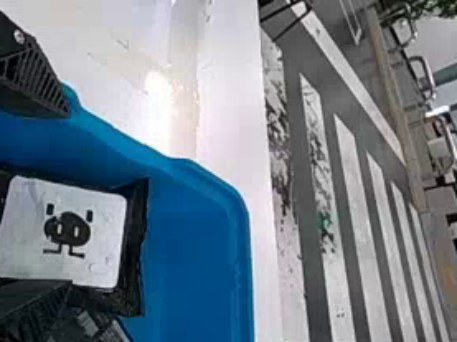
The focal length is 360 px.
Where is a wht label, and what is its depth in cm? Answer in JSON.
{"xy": [63, 222], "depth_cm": 19.3}
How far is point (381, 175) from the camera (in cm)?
445.2
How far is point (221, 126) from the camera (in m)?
0.448
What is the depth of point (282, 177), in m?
2.333
